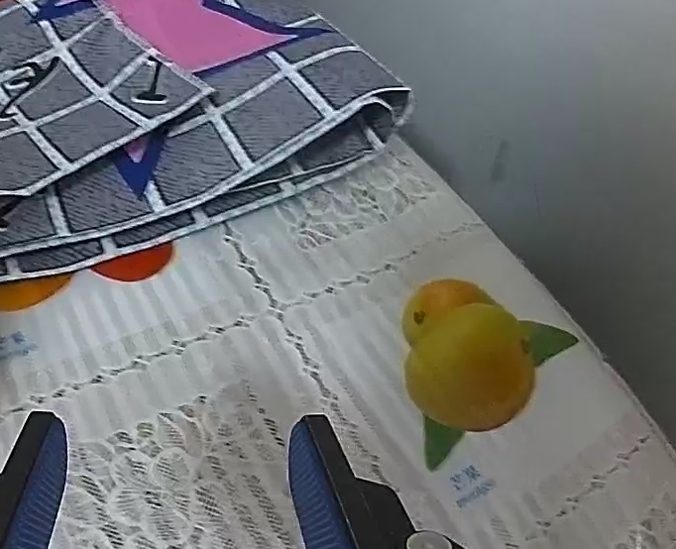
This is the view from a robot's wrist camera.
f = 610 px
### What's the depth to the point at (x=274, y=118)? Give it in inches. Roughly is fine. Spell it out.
ten inches

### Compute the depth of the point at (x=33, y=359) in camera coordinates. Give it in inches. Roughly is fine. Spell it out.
eight inches

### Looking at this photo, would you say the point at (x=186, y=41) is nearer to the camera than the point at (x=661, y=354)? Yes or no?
yes

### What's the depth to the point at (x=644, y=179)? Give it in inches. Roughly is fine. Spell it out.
thirteen inches

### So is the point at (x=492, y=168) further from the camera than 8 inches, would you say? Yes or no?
yes

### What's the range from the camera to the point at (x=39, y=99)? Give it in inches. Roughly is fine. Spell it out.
ten inches

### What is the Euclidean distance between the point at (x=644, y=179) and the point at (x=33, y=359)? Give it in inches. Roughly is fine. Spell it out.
thirteen inches

